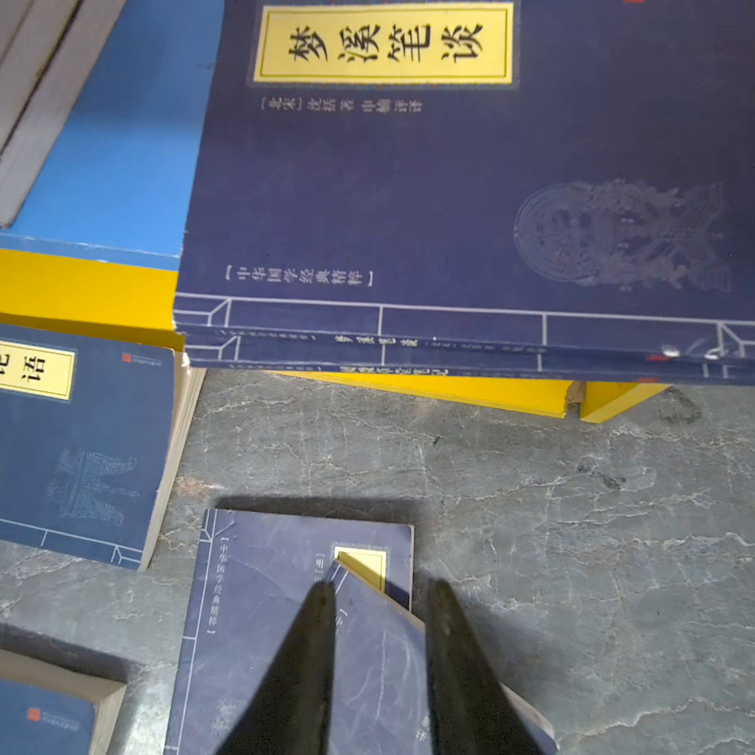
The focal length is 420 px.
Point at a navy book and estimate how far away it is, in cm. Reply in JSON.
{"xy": [487, 171], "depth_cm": 13.4}
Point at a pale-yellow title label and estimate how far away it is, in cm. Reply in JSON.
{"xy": [391, 43], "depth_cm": 14.7}
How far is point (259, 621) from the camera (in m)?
0.247
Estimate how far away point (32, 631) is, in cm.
26.3
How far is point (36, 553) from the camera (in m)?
0.277
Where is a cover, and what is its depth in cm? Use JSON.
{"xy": [39, 452], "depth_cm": 28.3}
